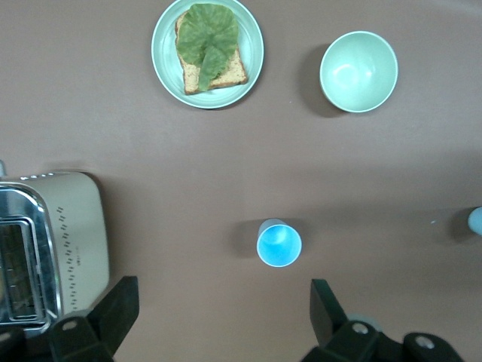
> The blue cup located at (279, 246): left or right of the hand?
The blue cup located at (279, 246) is positioned to the gripper's right.
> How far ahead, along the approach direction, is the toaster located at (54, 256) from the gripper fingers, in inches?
Measured along the approach axis, the fingertips are short of the toaster located at (54, 256) by 9.3 inches.
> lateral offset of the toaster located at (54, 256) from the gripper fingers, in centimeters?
For the fingers to line up with the toaster located at (54, 256), the hand should shift 25.4 centimeters left.
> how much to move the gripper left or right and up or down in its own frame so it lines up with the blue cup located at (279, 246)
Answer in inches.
To center the blue cup located at (279, 246) on the tool axis, the gripper moves 3.1 inches right and 3.8 inches down.
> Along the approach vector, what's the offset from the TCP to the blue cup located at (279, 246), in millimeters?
Only counting the approach direction, the blue cup located at (279, 246) is forward of the fingertip plane by 402 millimeters.
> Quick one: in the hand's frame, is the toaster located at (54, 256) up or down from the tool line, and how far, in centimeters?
The up/down offset of the toaster located at (54, 256) from the tool axis, in the tool frame, is 6.0 centimeters down.
